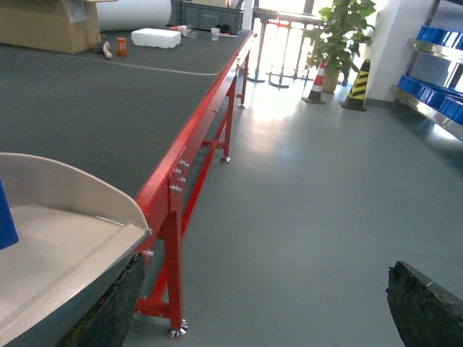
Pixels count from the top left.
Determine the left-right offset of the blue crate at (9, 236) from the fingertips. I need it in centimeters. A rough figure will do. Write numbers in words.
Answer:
Twenty-two centimetres to the left
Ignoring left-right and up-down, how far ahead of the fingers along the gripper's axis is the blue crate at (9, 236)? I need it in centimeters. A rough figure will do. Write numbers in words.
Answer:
Twelve centimetres
